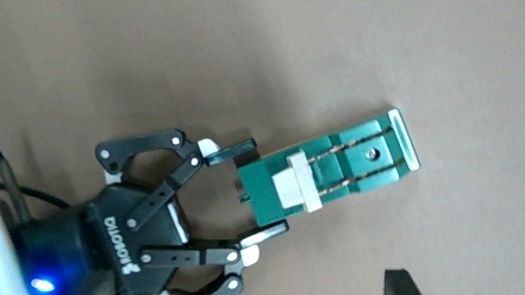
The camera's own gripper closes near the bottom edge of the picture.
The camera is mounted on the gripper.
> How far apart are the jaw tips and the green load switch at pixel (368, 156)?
Approximately 0.159 metres.
